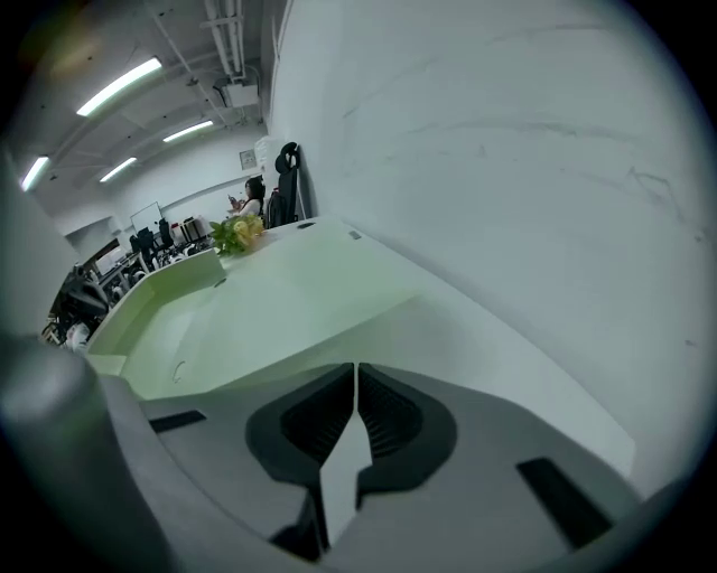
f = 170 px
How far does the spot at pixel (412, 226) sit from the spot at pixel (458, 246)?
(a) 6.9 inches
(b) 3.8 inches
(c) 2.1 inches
(b)
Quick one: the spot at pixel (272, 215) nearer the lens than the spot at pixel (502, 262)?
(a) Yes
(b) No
(b)
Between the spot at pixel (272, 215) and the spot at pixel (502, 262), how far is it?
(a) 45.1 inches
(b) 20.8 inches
(a)
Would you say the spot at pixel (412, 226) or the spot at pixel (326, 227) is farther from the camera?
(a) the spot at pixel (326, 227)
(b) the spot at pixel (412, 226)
(a)
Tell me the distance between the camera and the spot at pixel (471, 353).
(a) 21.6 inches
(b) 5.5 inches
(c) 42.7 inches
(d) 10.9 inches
(b)
